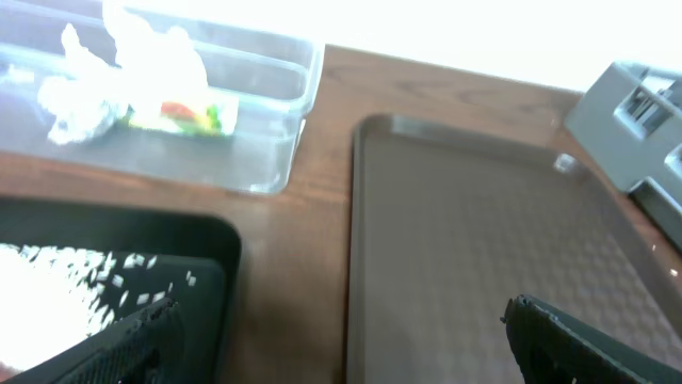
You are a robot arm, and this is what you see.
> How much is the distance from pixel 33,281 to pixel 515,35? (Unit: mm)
663
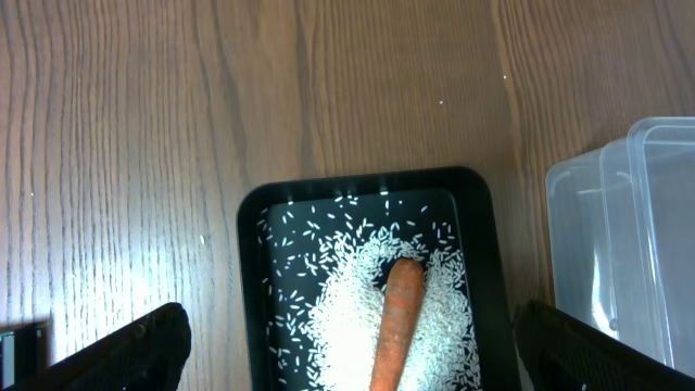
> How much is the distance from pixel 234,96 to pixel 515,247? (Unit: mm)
273
